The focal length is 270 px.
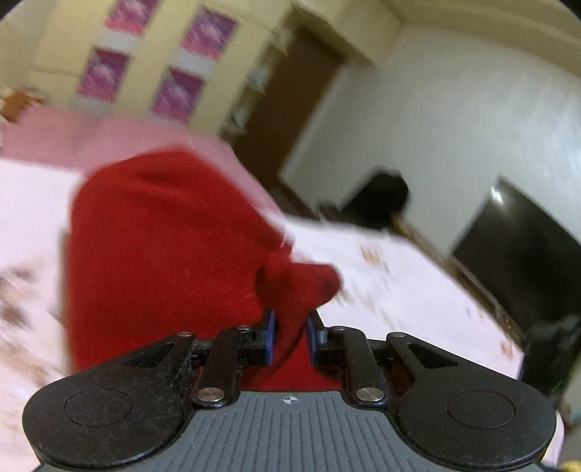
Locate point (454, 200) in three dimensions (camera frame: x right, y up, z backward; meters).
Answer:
(1.308, 0.413, -1.897)

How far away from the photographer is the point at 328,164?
306.7 centimetres

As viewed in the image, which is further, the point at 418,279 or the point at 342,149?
the point at 342,149

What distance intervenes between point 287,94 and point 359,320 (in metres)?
3.136

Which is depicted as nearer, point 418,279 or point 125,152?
point 418,279

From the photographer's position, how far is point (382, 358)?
90 mm

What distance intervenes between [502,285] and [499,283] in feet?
0.094

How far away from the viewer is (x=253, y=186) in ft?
4.471

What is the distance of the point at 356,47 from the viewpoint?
230.8 centimetres

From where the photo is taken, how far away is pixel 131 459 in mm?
35

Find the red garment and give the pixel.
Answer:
(163, 254)

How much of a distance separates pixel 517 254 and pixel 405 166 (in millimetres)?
1357

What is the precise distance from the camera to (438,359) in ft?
0.253

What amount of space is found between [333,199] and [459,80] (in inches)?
74.61

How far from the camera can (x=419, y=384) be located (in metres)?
0.061

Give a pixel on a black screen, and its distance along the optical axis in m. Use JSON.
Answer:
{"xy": [516, 247], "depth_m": 1.254}

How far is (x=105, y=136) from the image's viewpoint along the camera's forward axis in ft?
3.359

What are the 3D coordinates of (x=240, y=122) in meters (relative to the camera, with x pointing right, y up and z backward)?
(-0.591, 1.473, -2.817)
